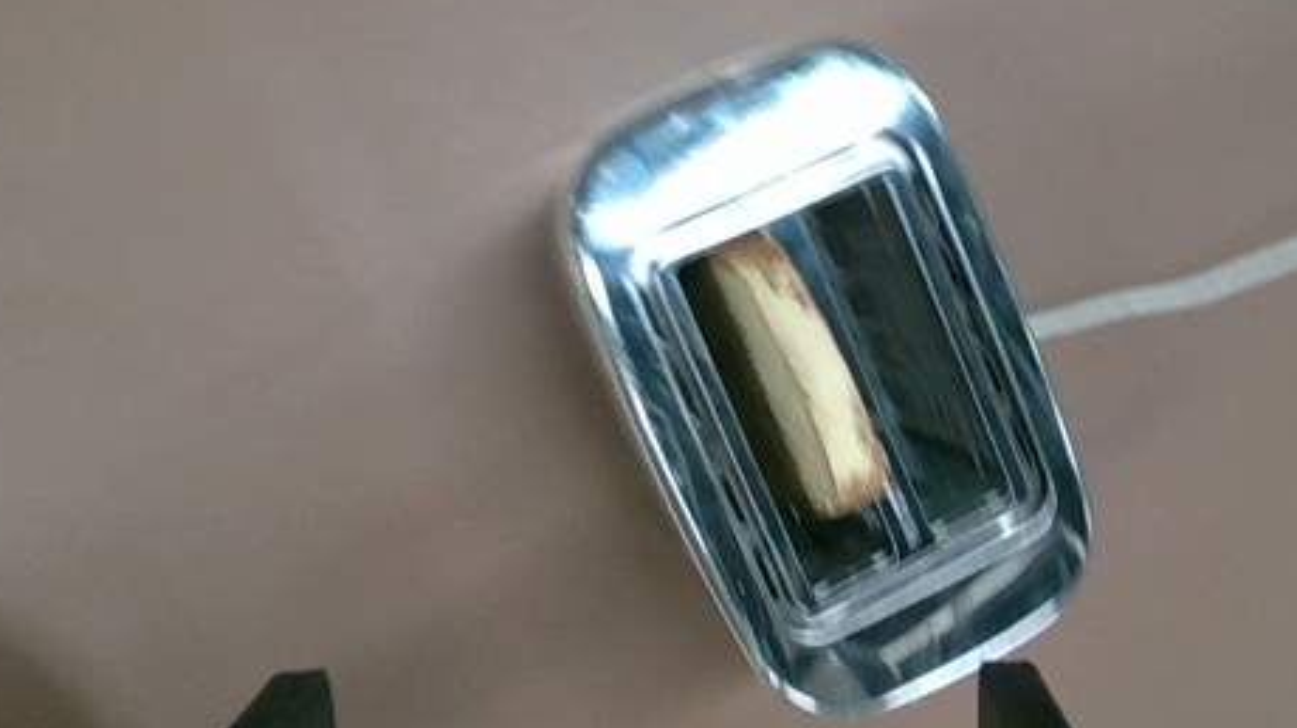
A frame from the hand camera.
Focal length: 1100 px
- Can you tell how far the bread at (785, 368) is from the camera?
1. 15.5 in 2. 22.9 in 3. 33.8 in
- 1.
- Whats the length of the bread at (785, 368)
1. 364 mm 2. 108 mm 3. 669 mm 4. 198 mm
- 2.
